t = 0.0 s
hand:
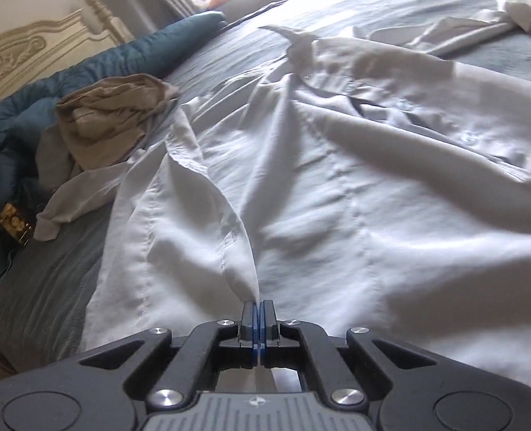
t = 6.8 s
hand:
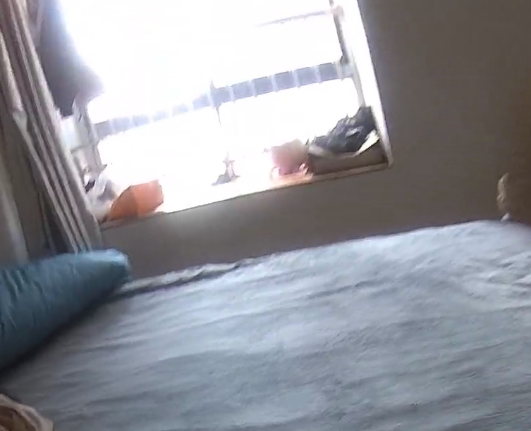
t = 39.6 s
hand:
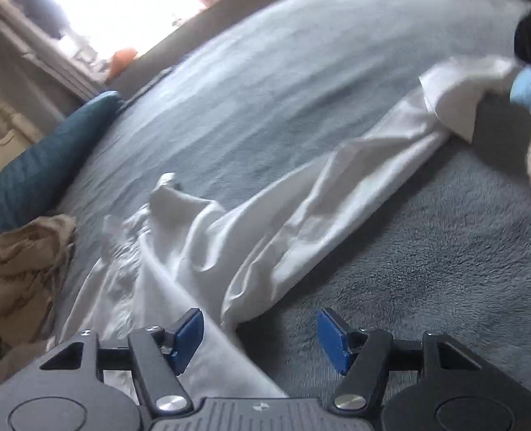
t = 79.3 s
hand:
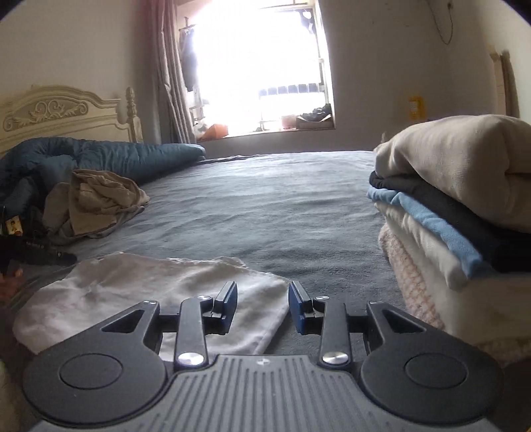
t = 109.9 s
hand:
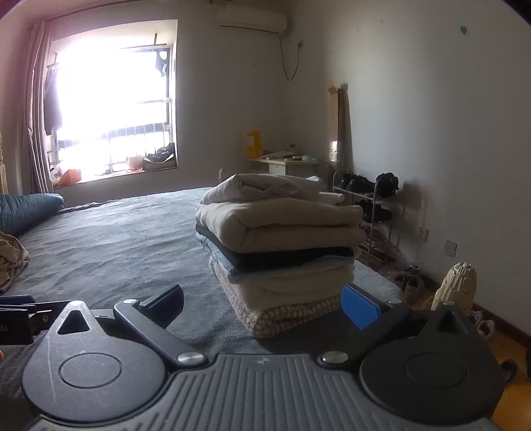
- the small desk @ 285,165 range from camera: 71.5 inches
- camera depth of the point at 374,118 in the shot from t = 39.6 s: 11.8 inches
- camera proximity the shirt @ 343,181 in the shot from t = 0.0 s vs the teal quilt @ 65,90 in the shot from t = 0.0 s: the shirt
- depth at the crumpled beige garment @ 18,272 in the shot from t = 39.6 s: 19.7 inches
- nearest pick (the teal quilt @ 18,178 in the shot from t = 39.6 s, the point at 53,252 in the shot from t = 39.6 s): the point at 53,252 in the shot from t = 39.6 s
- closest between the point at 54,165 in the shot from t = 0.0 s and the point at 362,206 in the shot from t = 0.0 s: the point at 362,206 in the shot from t = 0.0 s
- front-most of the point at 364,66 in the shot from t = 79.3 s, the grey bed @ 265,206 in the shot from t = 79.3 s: the grey bed @ 265,206 in the shot from t = 79.3 s
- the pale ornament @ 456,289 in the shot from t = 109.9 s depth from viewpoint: 12.3 inches
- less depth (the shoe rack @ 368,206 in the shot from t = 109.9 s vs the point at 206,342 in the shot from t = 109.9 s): the point at 206,342 in the shot from t = 109.9 s
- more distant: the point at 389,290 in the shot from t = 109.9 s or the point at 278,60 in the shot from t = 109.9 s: the point at 278,60 in the shot from t = 109.9 s
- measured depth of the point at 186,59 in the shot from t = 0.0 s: 48.2 inches
